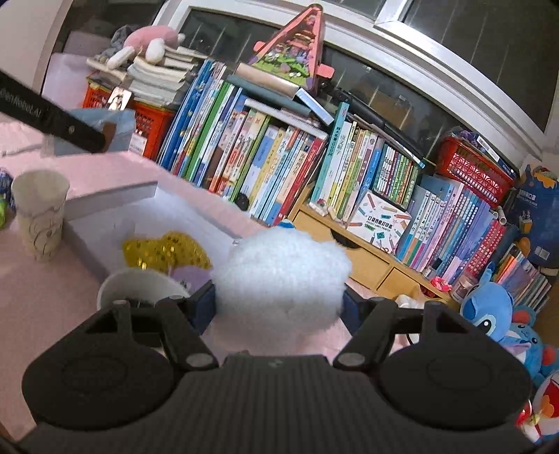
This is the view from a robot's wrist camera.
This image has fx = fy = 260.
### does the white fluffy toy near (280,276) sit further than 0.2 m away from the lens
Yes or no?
No

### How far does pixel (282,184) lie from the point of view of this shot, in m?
It's roughly 0.59 m from the lens.

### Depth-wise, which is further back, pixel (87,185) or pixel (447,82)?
Pixel (447,82) is further away.

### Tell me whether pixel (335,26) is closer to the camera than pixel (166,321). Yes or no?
No

